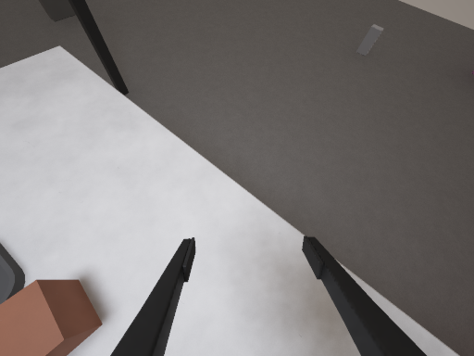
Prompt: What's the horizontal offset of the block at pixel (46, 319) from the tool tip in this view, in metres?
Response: left: 0.149 metres

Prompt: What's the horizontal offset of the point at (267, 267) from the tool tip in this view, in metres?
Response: right: 0.030 metres

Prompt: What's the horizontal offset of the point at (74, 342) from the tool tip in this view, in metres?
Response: left: 0.144 metres

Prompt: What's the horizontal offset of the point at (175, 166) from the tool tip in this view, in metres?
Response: left: 0.090 metres

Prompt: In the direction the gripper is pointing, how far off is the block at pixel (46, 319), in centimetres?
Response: 1.3 centimetres

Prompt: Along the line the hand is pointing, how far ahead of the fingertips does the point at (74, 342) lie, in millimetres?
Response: 20 millimetres

